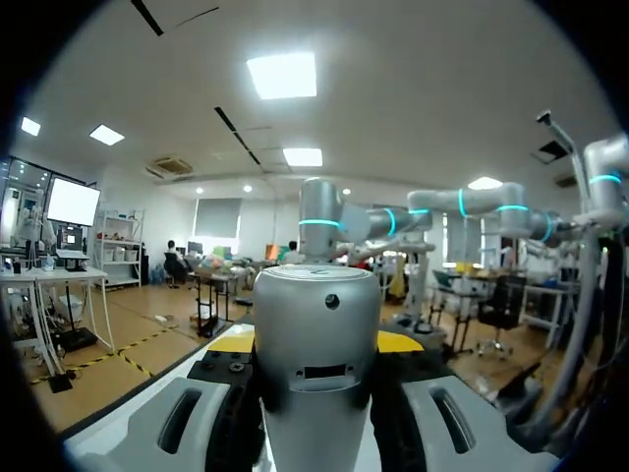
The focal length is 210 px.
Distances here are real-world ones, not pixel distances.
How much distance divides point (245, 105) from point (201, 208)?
3.747 metres

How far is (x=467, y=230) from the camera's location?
4011 millimetres

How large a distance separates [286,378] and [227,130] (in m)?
3.054

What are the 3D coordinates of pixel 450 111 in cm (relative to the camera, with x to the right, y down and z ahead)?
(146.3, -146.5, 163.1)

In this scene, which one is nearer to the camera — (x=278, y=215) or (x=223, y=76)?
(x=223, y=76)

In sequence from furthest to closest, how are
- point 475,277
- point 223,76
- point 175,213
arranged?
point 175,213 → point 475,277 → point 223,76

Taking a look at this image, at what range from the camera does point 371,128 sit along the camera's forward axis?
2321 mm

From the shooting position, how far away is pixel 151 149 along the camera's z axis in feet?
7.996

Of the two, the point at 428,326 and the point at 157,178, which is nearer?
the point at 428,326

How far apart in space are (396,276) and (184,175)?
5.180 m

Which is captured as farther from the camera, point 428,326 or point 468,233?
point 468,233

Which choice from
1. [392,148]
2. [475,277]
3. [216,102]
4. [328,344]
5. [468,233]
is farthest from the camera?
[468,233]

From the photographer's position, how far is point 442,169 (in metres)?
3.099

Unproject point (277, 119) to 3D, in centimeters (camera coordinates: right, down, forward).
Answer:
(-51.7, -153.2, 222.4)

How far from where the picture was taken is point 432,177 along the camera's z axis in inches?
138.12

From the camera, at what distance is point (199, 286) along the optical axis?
205.3cm

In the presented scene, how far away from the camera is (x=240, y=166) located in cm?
365.0

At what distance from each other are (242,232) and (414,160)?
399.2 centimetres

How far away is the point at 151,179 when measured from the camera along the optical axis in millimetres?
3698

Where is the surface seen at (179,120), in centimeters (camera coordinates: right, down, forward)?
(-181.9, -159.3, 189.9)

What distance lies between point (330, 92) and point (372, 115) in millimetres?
604

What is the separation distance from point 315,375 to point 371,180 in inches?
167.15

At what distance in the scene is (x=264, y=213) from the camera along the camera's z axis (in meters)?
4.815
